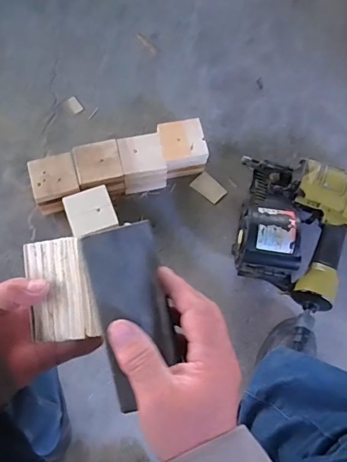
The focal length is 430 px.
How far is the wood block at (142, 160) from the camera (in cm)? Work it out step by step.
Opposite edges: (138, 135), (147, 191)
Actual size ≈ 12.3 cm
Size in pixels = √((147 − 138)² + (191 − 135)²) = 57 px
Depth = focal length × actual size ÷ size in pixels = 430 × 12.3 ÷ 57 = 92.8 cm
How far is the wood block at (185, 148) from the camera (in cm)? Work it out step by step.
Opposite edges: (178, 120), (190, 174)
Actual size ≈ 12.1 cm
Size in pixels = √((190 − 178)² + (174 − 120)²) = 55 px
Depth = focal length × actual size ÷ size in pixels = 430 × 12.1 ÷ 55 = 94.6 cm
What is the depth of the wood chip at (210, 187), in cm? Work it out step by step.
Opposite edges: (196, 177), (221, 199)
Actual size ≈ 7.3 cm
Size in pixels = √((221 − 196)² + (199 − 177)²) = 33 px
Depth = focal length × actual size ÷ size in pixels = 430 × 7.3 ÷ 33 = 95.1 cm
